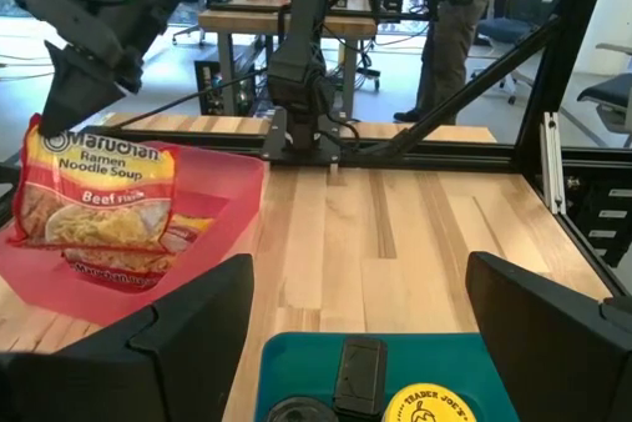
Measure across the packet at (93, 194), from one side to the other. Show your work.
Actual span ≈ 9.9 cm
Opposite edges: (86, 246), (102, 136)
Span in the image = sqrt((102 - 86)^2 + (246 - 136)^2) = 111 px
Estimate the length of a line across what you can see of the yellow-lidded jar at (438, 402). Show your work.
Actual span ≈ 4.0 cm
Opposite edges: (390, 402), (465, 402)
Span in the image = 465 - 390 = 75 px
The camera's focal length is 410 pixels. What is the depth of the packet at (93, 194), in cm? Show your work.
Distance from the camera = focal length * actual span / span in the image = 410 * 9.9 / 111 = 36.6 cm
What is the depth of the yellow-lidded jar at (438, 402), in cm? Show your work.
Distance from the camera = focal length * actual span / span in the image = 410 * 4.0 / 75 = 21.9 cm
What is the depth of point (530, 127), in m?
0.614
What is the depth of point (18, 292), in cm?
38.8
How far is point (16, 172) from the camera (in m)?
0.538
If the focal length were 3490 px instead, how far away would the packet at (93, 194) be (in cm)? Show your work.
Distance from the camera = focal length * actual span / span in the image = 3490 * 9.9 / 111 = 311.3 cm
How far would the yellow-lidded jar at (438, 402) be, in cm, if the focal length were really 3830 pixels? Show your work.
Distance from the camera = focal length * actual span / span in the image = 3830 * 4.0 / 75 = 204.3 cm
